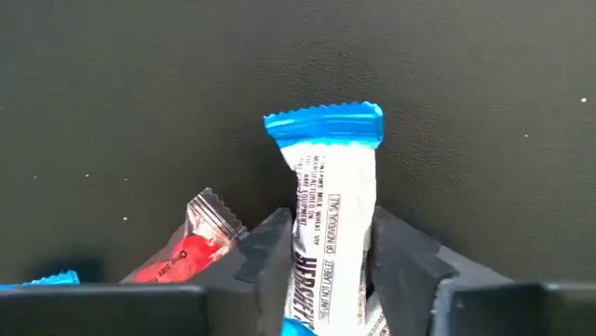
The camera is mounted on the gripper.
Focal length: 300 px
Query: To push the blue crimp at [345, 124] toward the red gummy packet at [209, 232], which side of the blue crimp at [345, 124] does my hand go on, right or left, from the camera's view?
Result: right
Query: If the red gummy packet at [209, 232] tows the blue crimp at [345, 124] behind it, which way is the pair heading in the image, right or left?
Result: left
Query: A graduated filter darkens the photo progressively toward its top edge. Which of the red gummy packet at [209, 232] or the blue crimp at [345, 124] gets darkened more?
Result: the blue crimp
